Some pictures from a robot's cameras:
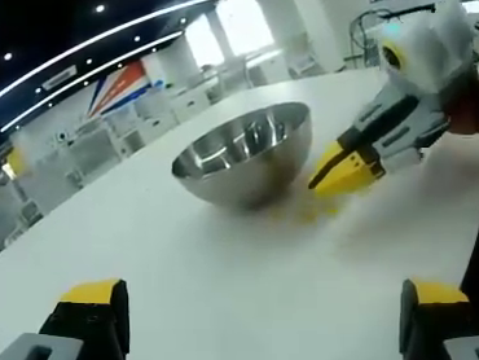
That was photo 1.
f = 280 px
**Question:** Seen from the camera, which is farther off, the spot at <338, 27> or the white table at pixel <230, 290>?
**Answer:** spot at <338, 27>

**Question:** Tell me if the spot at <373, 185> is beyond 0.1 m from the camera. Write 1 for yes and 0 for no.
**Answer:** 1

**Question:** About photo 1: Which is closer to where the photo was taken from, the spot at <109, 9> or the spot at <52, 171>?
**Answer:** spot at <52, 171>

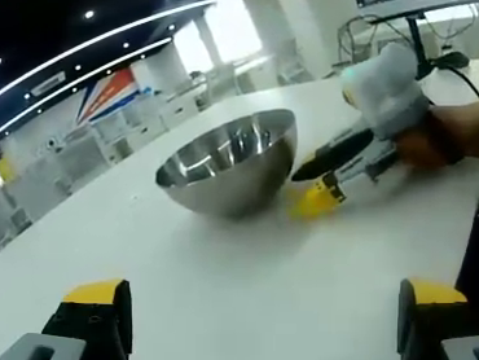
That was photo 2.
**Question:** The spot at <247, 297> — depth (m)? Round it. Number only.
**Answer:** 0.24

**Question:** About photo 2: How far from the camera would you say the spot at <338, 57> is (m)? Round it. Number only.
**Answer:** 4.22

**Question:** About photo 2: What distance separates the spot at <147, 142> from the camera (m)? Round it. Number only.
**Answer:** 2.49

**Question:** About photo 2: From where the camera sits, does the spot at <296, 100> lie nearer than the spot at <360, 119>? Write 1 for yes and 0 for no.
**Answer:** 0

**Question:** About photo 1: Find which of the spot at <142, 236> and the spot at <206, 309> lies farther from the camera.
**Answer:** spot at <142, 236>

